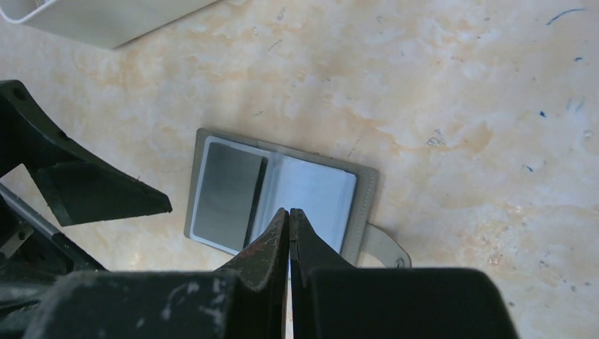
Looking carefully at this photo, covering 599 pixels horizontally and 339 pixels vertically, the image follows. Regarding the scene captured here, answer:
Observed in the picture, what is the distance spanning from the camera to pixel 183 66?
0.284 m

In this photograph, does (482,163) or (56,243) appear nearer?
(482,163)

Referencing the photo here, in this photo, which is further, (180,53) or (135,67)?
(135,67)

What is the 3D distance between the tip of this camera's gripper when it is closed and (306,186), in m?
0.087

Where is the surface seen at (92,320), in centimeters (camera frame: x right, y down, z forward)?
(-2.1, 1.5, 3.0)

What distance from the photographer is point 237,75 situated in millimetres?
263

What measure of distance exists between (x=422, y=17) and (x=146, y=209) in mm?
236

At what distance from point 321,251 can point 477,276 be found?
6.0 cm

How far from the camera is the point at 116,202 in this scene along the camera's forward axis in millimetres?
213

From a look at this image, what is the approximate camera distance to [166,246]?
30.5cm

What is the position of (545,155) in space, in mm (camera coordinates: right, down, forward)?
(153, -10, 187)

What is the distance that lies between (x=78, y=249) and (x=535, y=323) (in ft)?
1.458

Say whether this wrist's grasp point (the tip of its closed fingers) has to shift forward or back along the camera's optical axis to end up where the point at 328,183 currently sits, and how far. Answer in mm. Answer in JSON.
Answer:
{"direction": "forward", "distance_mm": 83}

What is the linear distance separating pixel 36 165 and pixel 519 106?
311 millimetres

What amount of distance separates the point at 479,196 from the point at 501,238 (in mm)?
30

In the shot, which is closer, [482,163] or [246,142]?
[482,163]

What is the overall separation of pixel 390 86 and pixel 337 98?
39 millimetres

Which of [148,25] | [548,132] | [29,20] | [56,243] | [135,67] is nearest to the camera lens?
[548,132]

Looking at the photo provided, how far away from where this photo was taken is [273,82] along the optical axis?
25.1 centimetres

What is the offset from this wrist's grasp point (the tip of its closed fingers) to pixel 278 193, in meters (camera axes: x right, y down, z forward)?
(-0.013, -0.003, 0.094)

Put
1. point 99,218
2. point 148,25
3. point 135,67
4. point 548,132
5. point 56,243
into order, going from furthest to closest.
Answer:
1. point 56,243
2. point 135,67
3. point 148,25
4. point 99,218
5. point 548,132

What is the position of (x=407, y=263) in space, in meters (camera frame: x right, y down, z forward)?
(0.078, 0.067, 0.221)

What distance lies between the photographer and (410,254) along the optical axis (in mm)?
220

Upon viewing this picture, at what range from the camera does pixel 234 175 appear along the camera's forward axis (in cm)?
25.6

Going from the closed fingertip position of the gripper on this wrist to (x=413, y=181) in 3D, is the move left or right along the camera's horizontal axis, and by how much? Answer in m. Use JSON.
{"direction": "right", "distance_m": 0.085}

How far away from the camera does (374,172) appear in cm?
22.6

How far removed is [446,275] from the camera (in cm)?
3.4
